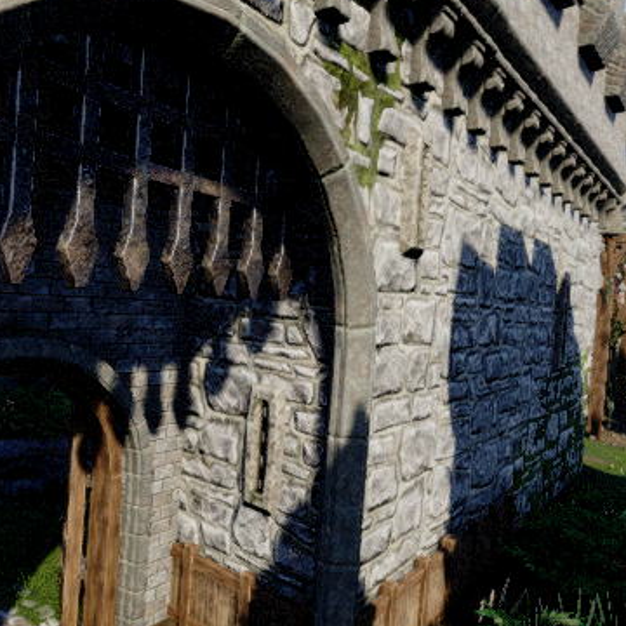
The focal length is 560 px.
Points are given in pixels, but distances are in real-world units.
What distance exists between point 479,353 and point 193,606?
5842 millimetres

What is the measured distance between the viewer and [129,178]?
433 centimetres

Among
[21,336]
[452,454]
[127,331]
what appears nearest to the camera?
[21,336]

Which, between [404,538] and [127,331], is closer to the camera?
[127,331]

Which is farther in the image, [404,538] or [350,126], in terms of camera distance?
[404,538]

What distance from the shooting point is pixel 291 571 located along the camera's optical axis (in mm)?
6514

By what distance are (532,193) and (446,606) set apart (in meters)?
7.63

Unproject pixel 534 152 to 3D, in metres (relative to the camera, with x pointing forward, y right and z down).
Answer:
(10.92, 4.02, -2.98)

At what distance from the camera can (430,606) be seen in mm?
8152

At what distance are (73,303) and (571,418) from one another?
14.3 m

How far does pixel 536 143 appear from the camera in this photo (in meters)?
10.8

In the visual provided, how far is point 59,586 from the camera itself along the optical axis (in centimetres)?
793

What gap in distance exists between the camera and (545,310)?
42.6 feet

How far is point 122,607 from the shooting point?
677cm

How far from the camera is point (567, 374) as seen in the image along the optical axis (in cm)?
1539

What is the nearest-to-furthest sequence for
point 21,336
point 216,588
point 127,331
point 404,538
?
point 21,336 < point 127,331 < point 216,588 < point 404,538

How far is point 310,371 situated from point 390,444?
150 cm

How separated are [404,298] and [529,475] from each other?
778 cm

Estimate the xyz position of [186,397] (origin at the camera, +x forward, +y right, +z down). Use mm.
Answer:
(7548, -1771, 1171)

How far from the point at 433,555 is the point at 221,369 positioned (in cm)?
409

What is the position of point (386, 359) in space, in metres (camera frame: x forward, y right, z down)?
(6.82, 0.84, 0.55)

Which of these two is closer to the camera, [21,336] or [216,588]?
[21,336]

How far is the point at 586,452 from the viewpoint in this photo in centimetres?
2047
